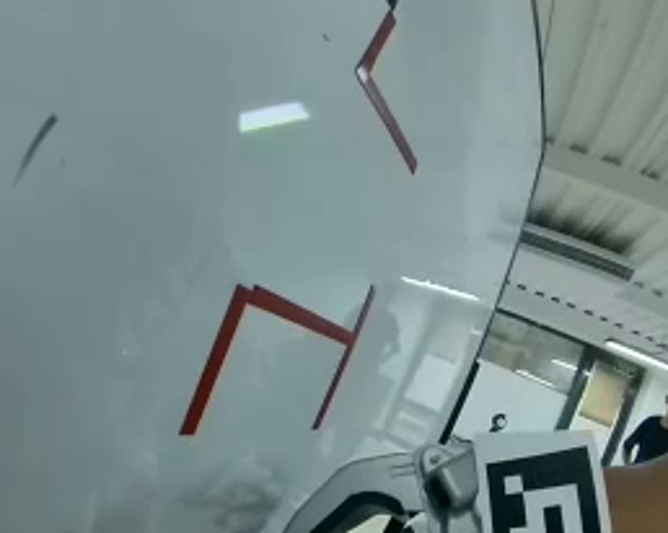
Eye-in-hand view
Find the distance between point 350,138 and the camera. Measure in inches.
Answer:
The depth is 9.4 in.
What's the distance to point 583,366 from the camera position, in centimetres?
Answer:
Approximately 456.4 cm.
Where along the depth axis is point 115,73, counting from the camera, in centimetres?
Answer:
11.3 cm, roughly.
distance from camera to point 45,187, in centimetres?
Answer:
That's 10.0 cm.
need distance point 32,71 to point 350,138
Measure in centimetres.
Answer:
About 17.6 cm, straight-line.
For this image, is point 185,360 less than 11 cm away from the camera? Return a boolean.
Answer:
false
